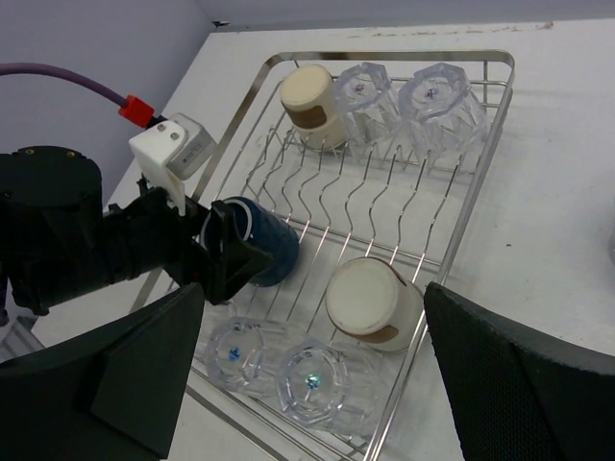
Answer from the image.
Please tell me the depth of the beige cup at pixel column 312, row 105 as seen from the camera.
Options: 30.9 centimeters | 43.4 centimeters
43.4 centimeters
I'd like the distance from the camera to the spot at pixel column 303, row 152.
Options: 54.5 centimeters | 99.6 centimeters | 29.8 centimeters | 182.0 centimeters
54.5 centimeters
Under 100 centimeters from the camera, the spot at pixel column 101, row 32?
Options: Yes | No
Yes
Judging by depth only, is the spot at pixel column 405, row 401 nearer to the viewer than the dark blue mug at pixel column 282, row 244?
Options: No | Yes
Yes
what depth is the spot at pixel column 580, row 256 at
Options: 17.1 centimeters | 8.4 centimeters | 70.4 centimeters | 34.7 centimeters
34.7 centimeters
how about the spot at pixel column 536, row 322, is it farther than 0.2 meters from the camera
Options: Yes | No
Yes
